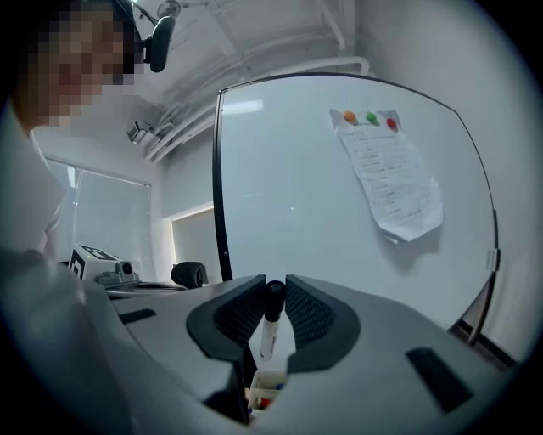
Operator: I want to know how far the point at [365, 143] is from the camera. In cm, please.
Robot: It's about 20.4 centimeters away.
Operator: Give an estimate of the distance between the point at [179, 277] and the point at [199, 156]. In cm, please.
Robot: 172.6 centimeters
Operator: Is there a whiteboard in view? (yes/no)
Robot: Yes
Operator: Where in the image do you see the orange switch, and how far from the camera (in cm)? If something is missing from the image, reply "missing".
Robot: missing
